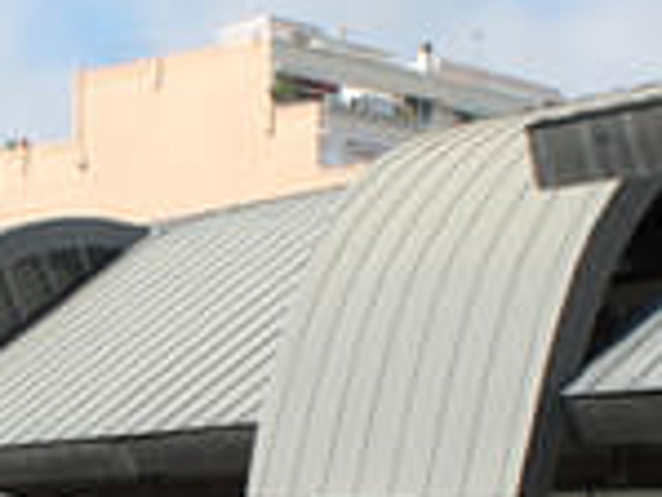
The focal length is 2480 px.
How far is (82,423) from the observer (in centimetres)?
3323

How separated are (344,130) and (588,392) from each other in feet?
180

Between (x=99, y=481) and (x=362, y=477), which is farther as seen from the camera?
(x=99, y=481)

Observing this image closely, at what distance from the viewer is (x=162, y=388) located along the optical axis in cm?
3256

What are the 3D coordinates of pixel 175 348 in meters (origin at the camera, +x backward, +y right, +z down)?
(-33.96, -2.11, 1.36)

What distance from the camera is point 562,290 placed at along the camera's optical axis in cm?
2533

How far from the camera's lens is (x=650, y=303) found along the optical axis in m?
27.0

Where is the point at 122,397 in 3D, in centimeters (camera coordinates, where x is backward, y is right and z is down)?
(-3322, -277, 199)

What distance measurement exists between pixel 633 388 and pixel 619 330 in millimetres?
2283

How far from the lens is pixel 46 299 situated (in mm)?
41396

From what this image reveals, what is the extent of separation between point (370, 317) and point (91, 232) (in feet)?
48.8

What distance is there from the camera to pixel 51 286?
41622mm

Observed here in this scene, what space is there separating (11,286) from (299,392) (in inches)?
567

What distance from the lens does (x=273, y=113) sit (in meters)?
77.4

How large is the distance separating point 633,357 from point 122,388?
34.0 feet

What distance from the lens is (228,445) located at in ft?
98.9

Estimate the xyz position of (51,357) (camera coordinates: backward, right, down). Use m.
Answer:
(-37.38, -4.17, 1.63)

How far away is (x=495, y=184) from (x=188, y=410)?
17.6 ft

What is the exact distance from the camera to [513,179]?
1107 inches
